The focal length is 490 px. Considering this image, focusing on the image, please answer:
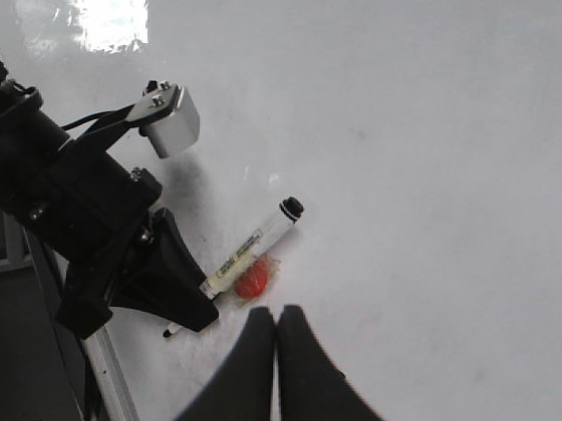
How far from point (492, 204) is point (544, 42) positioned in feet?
0.353

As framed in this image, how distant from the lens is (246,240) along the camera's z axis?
35.3cm

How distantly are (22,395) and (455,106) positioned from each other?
1.251 meters

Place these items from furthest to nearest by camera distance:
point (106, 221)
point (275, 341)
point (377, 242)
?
point (377, 242), point (106, 221), point (275, 341)

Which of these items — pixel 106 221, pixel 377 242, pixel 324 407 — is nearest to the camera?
pixel 324 407

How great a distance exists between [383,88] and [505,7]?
0.090 m

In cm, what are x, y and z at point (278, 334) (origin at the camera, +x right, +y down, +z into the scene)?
(-0.1, 2.5, 10.0)

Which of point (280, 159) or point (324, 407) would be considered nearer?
point (324, 407)

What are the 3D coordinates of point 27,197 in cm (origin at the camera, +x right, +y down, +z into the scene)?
(-13.2, -0.7, 25.8)

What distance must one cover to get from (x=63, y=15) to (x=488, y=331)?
535 millimetres

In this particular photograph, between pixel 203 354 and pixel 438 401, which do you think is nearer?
pixel 438 401

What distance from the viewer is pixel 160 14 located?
1.561 ft

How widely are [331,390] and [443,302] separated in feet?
0.728

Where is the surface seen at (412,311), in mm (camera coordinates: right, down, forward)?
(77, 59, 289)

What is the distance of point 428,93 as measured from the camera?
327mm

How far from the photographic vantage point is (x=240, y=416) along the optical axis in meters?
0.072

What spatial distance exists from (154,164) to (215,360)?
0.579ft

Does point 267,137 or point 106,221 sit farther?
point 267,137

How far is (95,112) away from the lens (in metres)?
0.474

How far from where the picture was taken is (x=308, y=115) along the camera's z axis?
365 mm

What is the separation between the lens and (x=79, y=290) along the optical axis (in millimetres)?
240

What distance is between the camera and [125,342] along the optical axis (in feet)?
1.230

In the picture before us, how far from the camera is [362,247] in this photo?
315 millimetres
